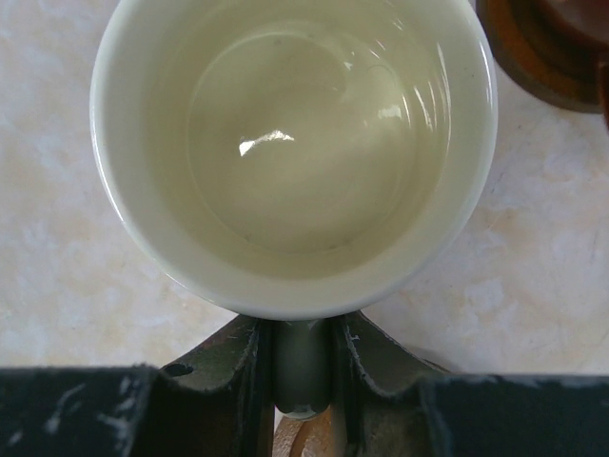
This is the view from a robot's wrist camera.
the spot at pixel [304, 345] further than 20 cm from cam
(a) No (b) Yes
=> (a) No
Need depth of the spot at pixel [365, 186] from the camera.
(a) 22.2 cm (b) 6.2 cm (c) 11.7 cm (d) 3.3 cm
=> (c) 11.7 cm
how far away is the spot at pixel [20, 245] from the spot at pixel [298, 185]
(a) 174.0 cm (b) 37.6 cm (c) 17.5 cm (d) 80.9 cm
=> (c) 17.5 cm
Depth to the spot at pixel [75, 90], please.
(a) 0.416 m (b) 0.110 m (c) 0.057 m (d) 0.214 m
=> (d) 0.214 m
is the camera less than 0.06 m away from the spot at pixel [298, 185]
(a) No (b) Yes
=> (a) No
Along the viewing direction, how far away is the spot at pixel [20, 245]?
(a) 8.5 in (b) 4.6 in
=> (a) 8.5 in
